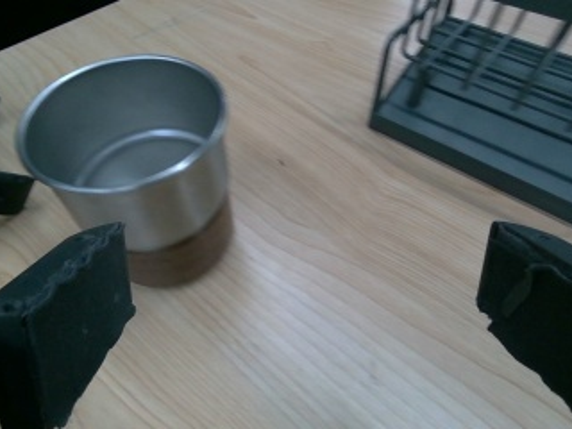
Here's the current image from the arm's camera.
Q: I want to know how far the rack at (519,115) is from the camera. Give it in millimeters. Tell me briefly.
A: It's roughly 236 millimeters from the lens.
Q: Is the separation between the cup at (129,156) and the camera under 80 millimeters?
A: no
Q: What distance separates the point at (515,99) from the camera? Give it in millimeters. Tell me briefly.
A: 238 millimeters, roughly.
Q: How far from the camera would you say the point at (2,179) is? Give it in millimeters. Tell me briefly.
A: Estimated at 197 millimeters.
Q: Determine the distance from the cup at (129,156) to the point at (136,261). Give it in millimeters. Tell me briefly.
A: My estimate is 56 millimeters.
Q: How far is the point at (515,99) away from the rack at (519,115)? Give it in millimeters. Tell me briefly.
A: About 11 millimeters apart.
Q: Tell me which of the point at (277,133) and the point at (54,109) sits nearer to the lens. Tell me briefly.
A: The point at (54,109) is in front.
Q: Compute the depth of the point at (136,261) in camera coordinates. Give it in millimeters. Tell me briefly.
A: Estimated at 165 millimeters.
